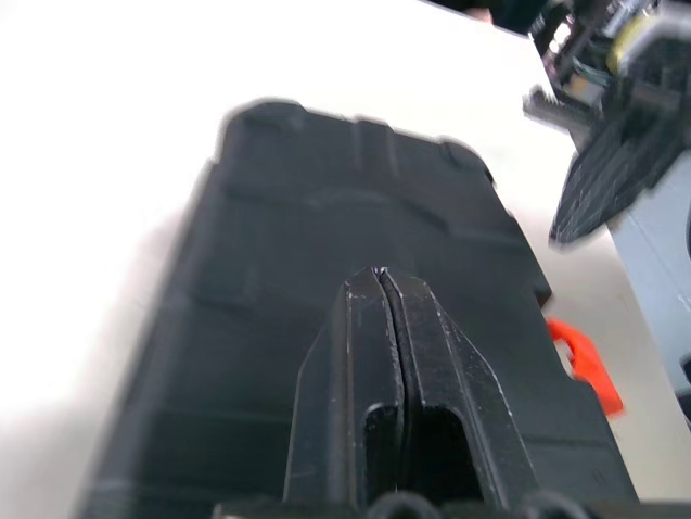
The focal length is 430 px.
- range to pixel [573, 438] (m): 0.122
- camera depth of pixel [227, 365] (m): 0.107
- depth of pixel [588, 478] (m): 0.111
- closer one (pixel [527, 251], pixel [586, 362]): pixel [586, 362]
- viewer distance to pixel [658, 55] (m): 0.172
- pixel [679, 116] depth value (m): 0.171
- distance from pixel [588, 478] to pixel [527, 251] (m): 0.089
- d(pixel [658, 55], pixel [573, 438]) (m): 0.156
